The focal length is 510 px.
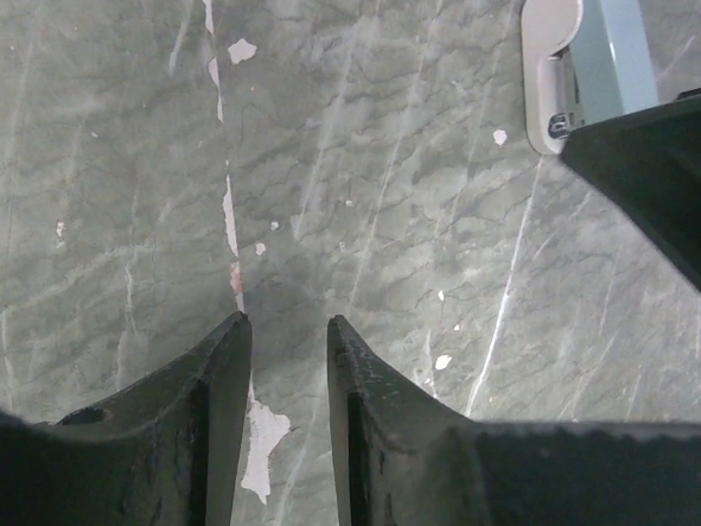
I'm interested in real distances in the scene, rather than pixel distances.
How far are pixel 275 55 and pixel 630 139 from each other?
0.363 ft

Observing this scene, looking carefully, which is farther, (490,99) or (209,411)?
(490,99)

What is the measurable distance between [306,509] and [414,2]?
18.8cm

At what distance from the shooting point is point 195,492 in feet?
0.27

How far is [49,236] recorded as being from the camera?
131mm

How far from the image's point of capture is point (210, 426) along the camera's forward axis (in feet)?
0.31

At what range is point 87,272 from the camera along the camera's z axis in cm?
13.7

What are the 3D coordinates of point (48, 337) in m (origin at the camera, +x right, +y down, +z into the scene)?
(-0.084, 0.021, 0.134)

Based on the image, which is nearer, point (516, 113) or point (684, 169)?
point (684, 169)

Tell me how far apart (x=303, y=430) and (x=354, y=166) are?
0.10 meters

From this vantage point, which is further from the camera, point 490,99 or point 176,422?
point 490,99

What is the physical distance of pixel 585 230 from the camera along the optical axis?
0.831 feet

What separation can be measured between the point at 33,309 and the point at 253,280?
6.4 cm

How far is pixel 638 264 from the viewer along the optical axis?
28.2cm

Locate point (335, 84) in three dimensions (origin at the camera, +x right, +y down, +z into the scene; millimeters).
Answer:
(-5, -59, 170)

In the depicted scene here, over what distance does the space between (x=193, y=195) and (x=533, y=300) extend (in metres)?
0.16

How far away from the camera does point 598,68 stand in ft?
0.63

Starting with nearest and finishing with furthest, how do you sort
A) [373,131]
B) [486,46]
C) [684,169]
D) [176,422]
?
[176,422] → [684,169] → [373,131] → [486,46]

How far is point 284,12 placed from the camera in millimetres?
156

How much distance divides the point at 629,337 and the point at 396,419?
10.14 inches

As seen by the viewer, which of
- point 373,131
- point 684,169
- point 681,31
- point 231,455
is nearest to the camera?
point 231,455

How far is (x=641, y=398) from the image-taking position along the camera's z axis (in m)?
0.31

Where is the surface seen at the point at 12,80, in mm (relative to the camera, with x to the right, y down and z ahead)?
(-85, -46, 121)
